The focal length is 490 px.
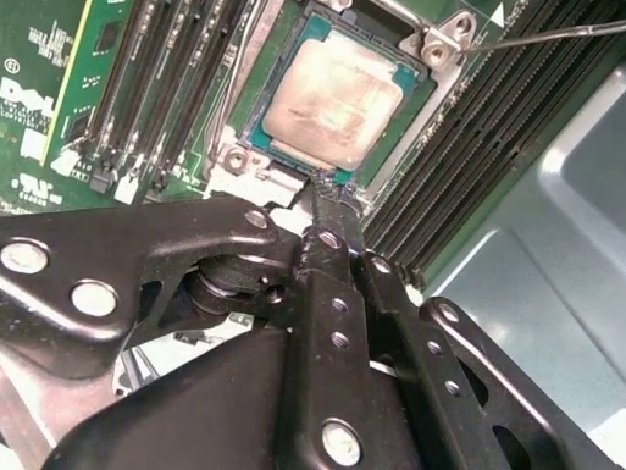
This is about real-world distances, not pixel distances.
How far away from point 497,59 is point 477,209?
0.066 meters

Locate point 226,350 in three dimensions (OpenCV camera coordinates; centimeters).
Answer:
(-1.4, 1.8, 7.7)

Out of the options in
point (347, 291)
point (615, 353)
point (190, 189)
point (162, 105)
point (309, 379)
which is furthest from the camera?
point (190, 189)

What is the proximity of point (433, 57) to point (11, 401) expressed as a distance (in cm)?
16.6

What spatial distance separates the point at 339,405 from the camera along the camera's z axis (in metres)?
0.068

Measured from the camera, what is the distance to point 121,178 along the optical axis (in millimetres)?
182

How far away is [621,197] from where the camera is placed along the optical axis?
173 mm

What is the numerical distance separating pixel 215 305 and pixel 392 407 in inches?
1.77

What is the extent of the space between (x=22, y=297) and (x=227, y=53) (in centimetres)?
13.3

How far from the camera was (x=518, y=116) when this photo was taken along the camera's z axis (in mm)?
197

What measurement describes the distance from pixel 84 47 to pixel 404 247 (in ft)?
0.502

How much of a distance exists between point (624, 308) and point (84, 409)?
157 millimetres

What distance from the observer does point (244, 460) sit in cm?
6.0

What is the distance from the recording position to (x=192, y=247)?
0.093 m

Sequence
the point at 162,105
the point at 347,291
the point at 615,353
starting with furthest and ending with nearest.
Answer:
the point at 162,105
the point at 615,353
the point at 347,291

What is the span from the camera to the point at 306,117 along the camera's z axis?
182 mm

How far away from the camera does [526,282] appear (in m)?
0.192

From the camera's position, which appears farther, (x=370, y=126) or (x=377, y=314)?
(x=370, y=126)

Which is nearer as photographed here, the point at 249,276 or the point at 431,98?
the point at 249,276

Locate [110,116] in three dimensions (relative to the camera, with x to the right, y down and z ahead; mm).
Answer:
(-77, -45, 179)

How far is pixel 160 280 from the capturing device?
90 millimetres

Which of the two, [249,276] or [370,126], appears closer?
[249,276]

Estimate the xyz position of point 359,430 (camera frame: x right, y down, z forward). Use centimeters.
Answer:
(0.6, 2.6, 6.6)
